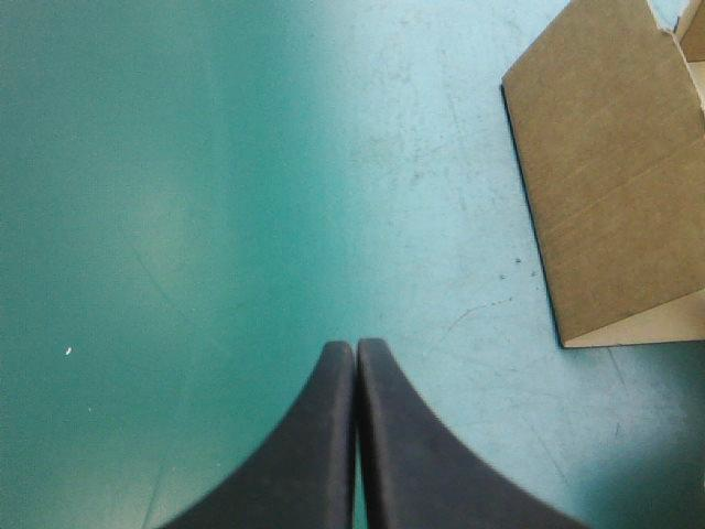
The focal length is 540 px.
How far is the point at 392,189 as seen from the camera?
1.079 ft

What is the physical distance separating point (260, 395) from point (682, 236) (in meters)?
0.200

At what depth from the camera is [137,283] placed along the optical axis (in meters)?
0.310

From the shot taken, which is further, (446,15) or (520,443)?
(446,15)

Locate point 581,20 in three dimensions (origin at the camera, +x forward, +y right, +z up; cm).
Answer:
(28.2, 11.9, 11.1)

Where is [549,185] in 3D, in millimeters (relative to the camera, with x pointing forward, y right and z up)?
(301, 110, 28)

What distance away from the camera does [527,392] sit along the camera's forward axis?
0.269m

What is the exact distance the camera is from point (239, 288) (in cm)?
30.4

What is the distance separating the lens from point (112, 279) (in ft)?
1.023

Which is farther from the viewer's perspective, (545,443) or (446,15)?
(446,15)

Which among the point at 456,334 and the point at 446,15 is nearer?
the point at 456,334

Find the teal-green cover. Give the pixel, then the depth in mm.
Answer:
[166,220], 329 mm

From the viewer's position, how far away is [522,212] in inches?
12.43

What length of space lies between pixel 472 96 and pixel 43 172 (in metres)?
0.281

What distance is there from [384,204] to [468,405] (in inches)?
4.81

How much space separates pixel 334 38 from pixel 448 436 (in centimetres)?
36.0

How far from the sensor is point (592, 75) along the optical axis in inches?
10.67

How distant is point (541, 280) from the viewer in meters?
0.295
